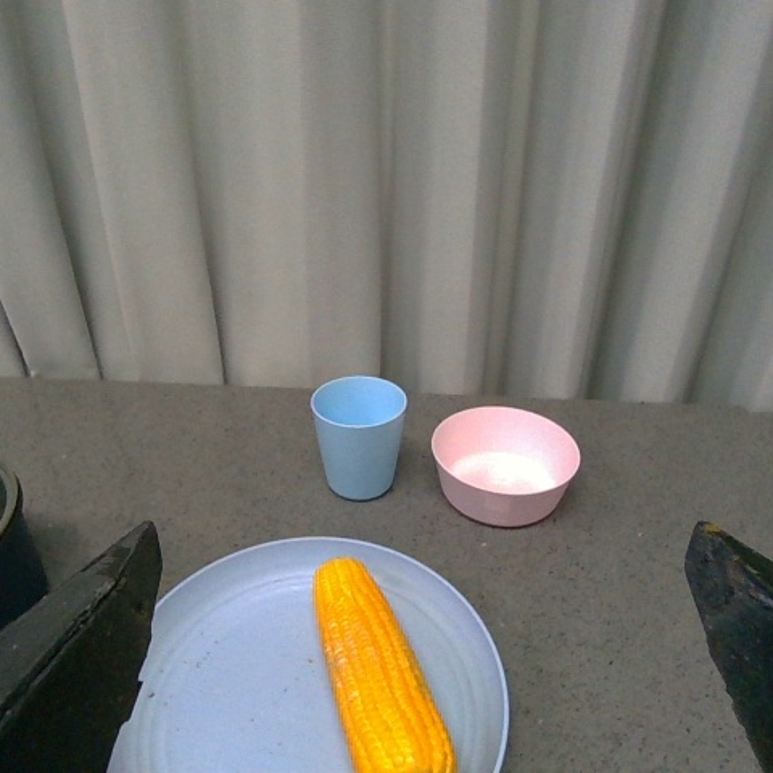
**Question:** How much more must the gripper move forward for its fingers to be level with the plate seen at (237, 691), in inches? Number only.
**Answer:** 6.6

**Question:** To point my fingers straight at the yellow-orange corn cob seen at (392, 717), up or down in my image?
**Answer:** down

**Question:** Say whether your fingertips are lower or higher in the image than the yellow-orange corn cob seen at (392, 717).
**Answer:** higher

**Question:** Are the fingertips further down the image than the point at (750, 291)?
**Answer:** yes

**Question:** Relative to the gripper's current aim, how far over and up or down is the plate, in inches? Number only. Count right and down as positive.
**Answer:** -3.2, 10.9

